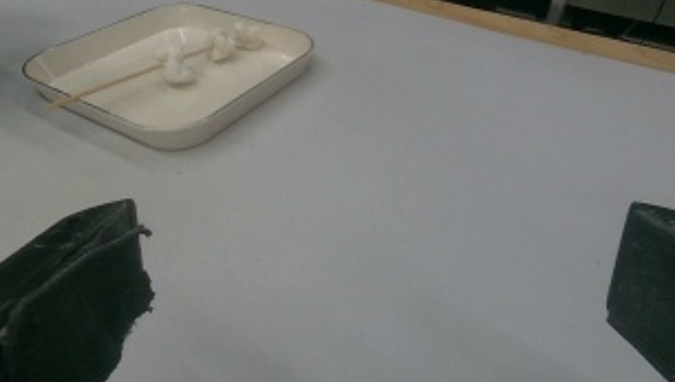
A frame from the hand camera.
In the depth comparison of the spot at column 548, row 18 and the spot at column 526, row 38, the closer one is the spot at column 526, row 38.
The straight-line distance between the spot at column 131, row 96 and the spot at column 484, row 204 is nine inches.
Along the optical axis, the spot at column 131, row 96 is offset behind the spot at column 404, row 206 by three inches.
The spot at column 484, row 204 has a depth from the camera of nine inches.
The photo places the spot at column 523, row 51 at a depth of fifteen inches.
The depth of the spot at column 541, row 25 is eighteen inches.
